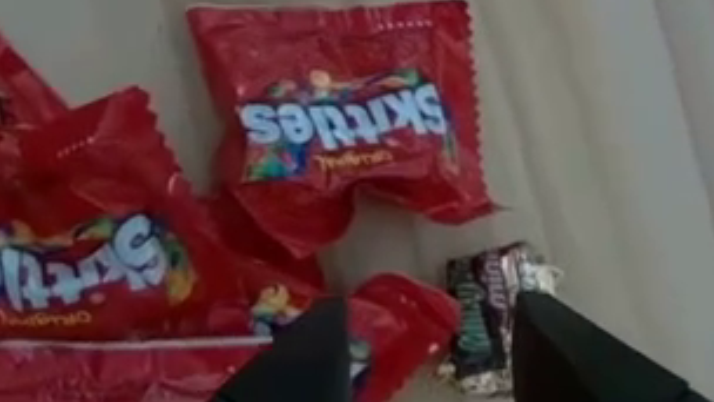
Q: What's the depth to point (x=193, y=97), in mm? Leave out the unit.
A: 201
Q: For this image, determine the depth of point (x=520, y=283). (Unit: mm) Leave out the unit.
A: 198
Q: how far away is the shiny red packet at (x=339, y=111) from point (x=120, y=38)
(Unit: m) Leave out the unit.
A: 0.060
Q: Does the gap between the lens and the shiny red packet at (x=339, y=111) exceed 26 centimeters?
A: no
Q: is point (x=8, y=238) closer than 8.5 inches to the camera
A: yes
